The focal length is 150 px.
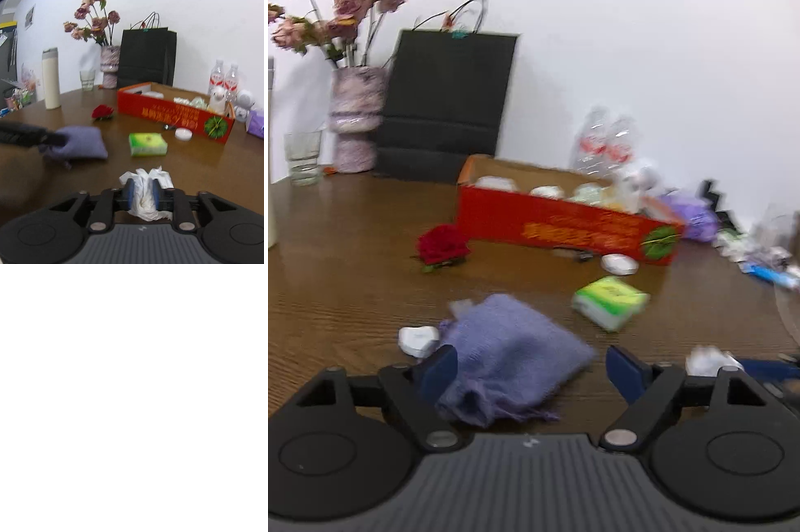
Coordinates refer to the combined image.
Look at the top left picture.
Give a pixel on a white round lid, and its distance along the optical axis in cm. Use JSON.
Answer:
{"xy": [183, 134], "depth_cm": 33.0}

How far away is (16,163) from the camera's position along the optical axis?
0.229 meters

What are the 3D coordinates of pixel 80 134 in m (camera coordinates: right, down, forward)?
(-0.081, 0.003, 0.231)

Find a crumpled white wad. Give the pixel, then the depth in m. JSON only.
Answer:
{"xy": [142, 199], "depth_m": 0.118}

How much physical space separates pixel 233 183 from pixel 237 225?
0.211 metres

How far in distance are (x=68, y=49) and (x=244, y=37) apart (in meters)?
1.187

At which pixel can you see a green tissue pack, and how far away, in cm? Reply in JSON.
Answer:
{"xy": [148, 144], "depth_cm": 26.8}

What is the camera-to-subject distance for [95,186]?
7.94 inches

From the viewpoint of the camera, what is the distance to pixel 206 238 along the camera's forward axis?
41 millimetres

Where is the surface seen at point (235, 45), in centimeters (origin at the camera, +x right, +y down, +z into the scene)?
(42.1, -38.1, 44.5)

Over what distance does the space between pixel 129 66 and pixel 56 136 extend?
590 millimetres

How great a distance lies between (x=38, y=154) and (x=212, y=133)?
38.6 centimetres

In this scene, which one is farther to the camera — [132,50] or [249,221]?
[132,50]

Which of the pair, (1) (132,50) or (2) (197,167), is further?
(1) (132,50)

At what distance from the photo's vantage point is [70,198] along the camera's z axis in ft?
0.256

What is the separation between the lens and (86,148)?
0.232 metres

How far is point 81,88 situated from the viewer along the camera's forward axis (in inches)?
31.00

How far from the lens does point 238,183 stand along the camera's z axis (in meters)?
0.203

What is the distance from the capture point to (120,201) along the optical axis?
8.7 cm

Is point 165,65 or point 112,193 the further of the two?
point 165,65

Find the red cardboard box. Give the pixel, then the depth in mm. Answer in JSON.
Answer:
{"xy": [173, 114], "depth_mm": 361}
